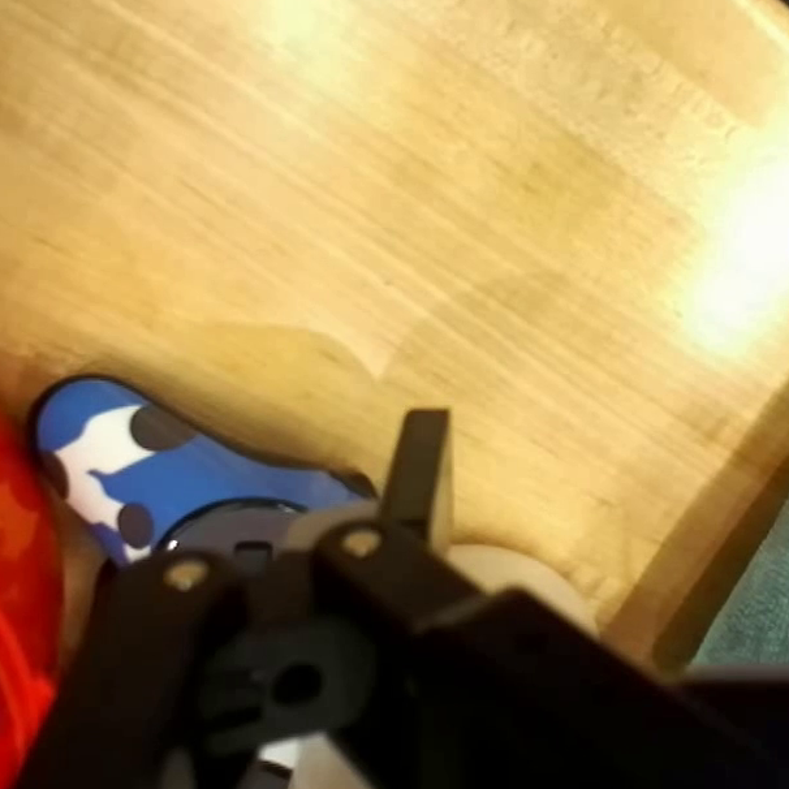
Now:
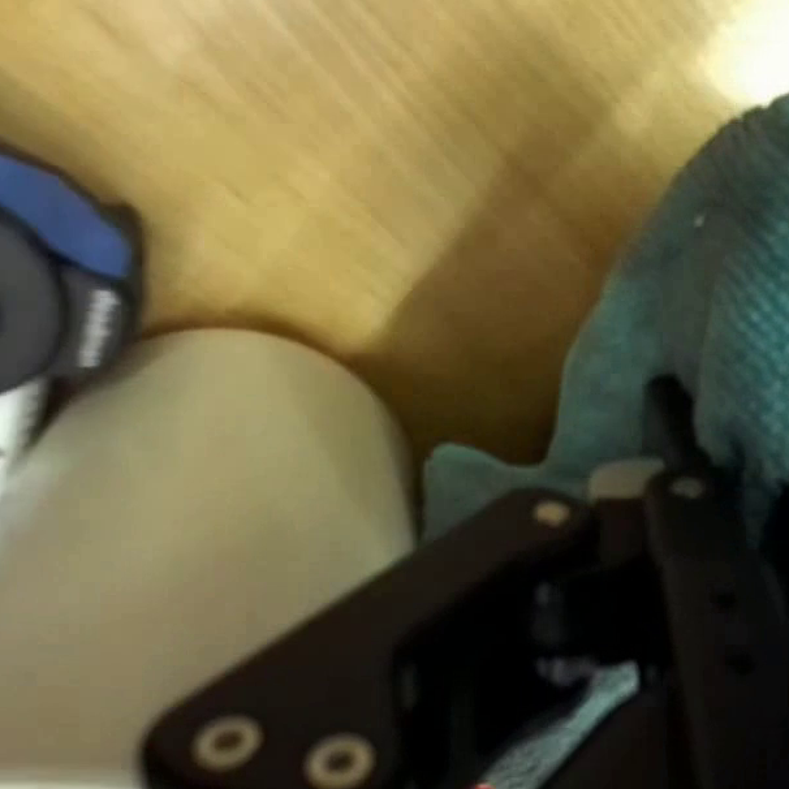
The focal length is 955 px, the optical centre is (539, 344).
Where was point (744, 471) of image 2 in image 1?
on the gripper
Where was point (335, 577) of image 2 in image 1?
hidden
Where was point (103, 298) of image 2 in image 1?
hidden
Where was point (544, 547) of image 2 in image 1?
on the gripper
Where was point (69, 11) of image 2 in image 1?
[308, 354]
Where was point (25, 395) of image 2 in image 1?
hidden
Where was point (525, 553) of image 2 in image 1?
on the gripper
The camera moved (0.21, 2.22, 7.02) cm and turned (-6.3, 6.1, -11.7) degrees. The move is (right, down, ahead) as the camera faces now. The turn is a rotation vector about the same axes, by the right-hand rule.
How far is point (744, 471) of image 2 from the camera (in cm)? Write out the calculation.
Same point in image 1: it moves with the camera, so can't triangulate
Estimated depth ≈ 13.8 cm
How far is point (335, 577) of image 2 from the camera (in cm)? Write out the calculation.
Same point in image 1: hidden, so can't triangulate
Estimated depth ≈ 16.1 cm
